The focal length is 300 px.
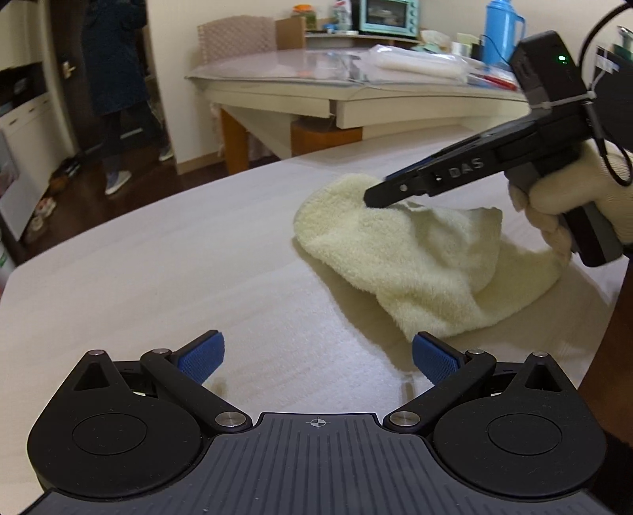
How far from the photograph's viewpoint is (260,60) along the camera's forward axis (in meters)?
0.61

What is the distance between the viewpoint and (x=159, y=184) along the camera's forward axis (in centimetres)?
164.2

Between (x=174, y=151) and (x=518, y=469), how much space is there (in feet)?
6.43

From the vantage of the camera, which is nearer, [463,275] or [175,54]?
[463,275]

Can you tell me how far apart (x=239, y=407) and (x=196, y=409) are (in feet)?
0.31

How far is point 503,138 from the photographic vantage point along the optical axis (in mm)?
131

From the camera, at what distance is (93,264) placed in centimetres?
23.1

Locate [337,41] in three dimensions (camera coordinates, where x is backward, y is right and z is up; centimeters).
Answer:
(-144.5, 12.7, 133.9)

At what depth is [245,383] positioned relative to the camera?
158 millimetres

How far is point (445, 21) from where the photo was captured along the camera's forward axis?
116.5cm

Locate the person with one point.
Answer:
[115,59]

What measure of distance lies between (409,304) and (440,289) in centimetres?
2.2

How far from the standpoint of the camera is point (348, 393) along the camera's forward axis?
0.502ft

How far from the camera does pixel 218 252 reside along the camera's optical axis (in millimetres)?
239

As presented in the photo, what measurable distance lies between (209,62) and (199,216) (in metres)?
1.44

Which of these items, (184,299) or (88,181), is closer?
(184,299)

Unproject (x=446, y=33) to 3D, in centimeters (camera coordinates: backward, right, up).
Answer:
(-122.2, 75.8, 132.0)

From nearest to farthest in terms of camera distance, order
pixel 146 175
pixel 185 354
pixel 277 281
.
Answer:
pixel 185 354, pixel 277 281, pixel 146 175
